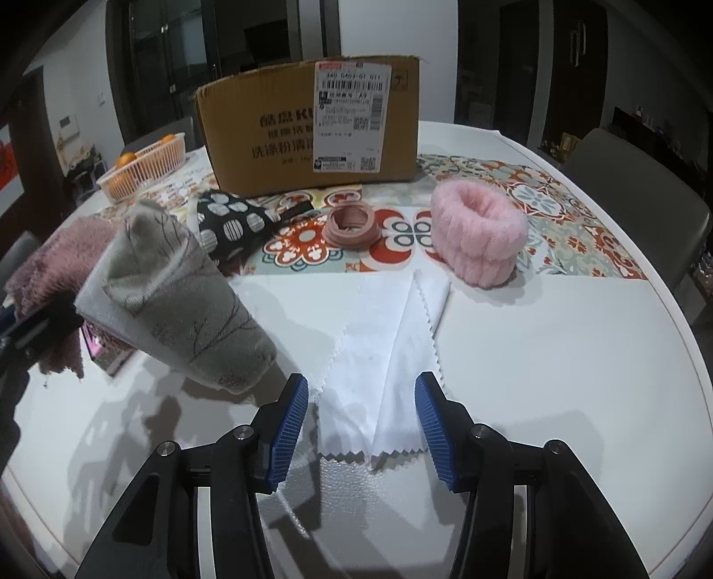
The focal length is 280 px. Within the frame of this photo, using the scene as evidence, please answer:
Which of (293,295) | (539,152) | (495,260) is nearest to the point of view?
(495,260)

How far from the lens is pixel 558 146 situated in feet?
5.152

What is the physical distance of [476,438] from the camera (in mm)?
72

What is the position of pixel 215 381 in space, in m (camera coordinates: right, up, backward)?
(-0.065, -0.034, -0.107)

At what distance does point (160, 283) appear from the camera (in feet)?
0.254

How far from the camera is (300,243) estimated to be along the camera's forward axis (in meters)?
0.220

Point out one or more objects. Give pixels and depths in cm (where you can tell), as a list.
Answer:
- mauve cloth (58, 254)
- white zigzag-edged cloth (383, 348): 15.0 cm
- black spotted cloth (231, 223): 18.9 cm
- pink fluffy band (477, 232)
- dusty-pink hair tie (352, 221)
- open cardboard box (312, 125): 23.0 cm

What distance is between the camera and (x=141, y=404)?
0.410 ft

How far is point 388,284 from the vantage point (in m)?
0.183

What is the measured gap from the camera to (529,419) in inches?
4.56

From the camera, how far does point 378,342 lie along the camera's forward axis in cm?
15.2

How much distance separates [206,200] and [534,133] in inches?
111.78

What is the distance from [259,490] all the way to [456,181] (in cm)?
21.8

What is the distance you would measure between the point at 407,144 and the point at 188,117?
31.10 inches

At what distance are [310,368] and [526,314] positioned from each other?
0.143 meters

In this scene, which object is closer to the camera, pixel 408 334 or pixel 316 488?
pixel 316 488

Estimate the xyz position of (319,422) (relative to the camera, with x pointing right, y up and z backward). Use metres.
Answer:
(-0.020, -0.056, -0.123)

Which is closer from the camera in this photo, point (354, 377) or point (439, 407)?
point (439, 407)
